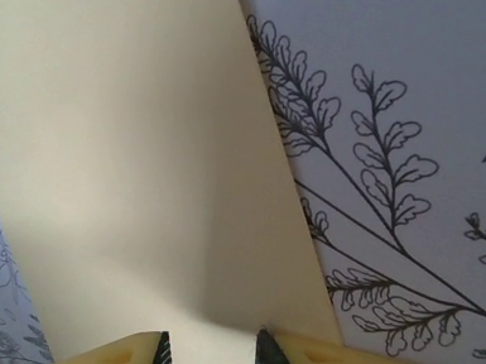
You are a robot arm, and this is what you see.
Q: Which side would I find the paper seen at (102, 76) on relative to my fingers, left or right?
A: Left.
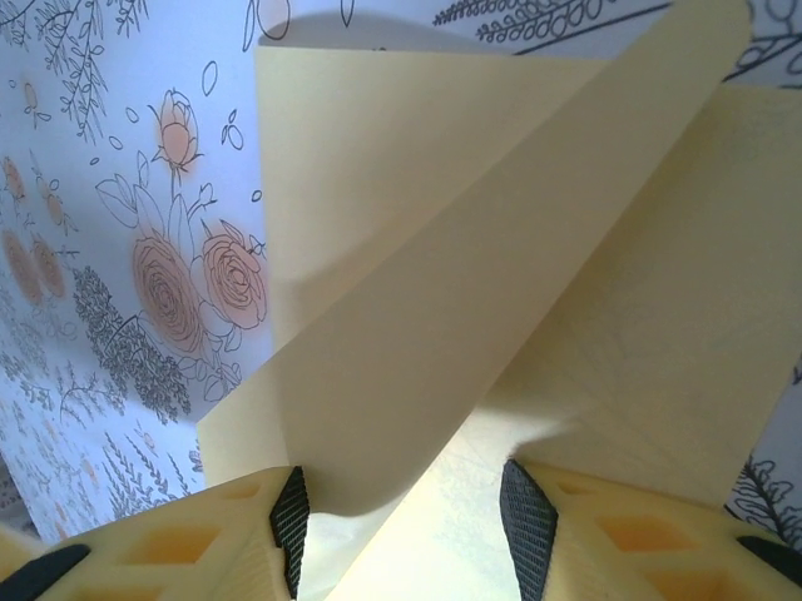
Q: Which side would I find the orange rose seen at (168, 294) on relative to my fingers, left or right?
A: Left.
